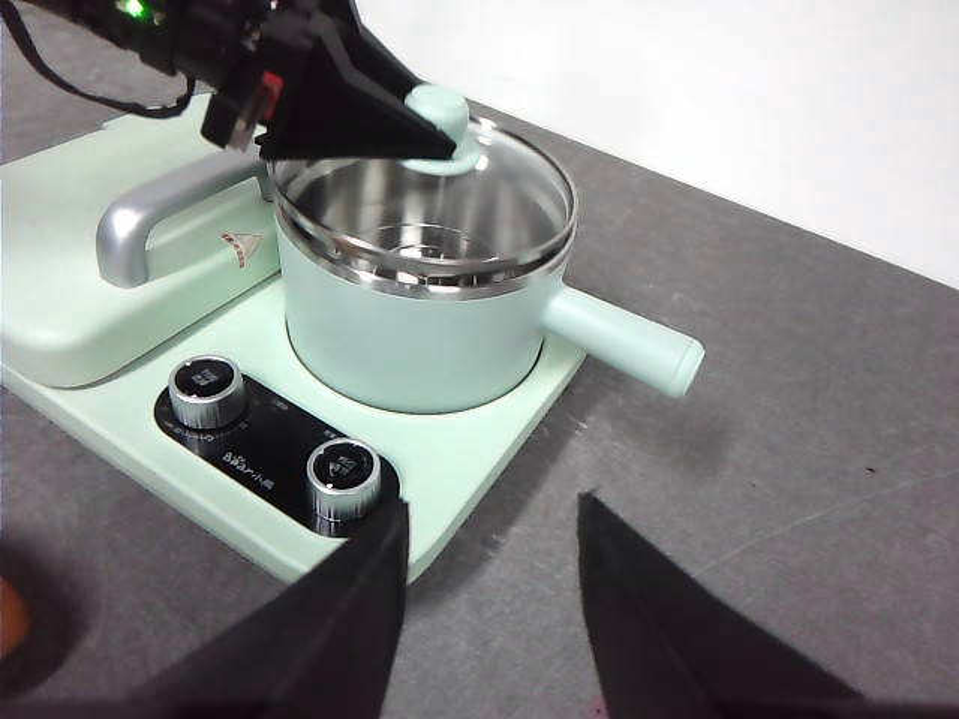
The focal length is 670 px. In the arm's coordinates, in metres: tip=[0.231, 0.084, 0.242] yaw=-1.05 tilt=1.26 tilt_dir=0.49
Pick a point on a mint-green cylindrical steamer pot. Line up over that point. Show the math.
Mint-green cylindrical steamer pot: at (424, 268)
Going straight down, the gripper lands: below the picture
Error right in the picture ≈ -0.024 m
Error up in the picture ≈ 0.180 m
Picture right, in the arm's axes = (cos(yaw), sin(yaw)) = (cos(-1.05), sin(-1.05)) = (0.498, -0.867)
Picture up, in the arm's axes = (-sin(yaw), cos(yaw)) = (0.867, 0.498)
Move = error right · picture right + error up · picture up = -0.024 · (0.498, -0.867) + 0.180 · (0.867, 0.498) = (0.144, 0.110) m
Target = tip + move = (0.231, 0.084) + (0.144, 0.110) = (0.375, 0.194) m
Distance to move = √(0.144² + 0.110²) = 0.181 m
Lined up already (within 0.02 m)? 0.181 ≥ 0.02, so no
